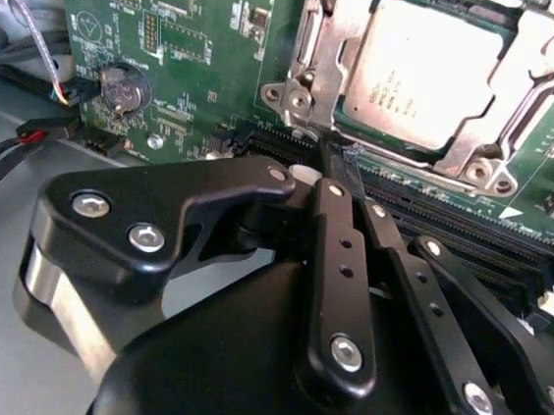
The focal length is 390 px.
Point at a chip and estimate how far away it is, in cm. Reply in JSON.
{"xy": [422, 67], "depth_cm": 12.2}
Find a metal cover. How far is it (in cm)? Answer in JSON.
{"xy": [322, 47], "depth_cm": 12.9}
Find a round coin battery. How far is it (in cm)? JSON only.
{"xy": [123, 86], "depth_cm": 16.7}
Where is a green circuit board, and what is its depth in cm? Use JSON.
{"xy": [206, 72], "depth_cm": 15.7}
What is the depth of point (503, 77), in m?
0.117
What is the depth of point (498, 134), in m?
0.128
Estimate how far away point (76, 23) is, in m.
0.164
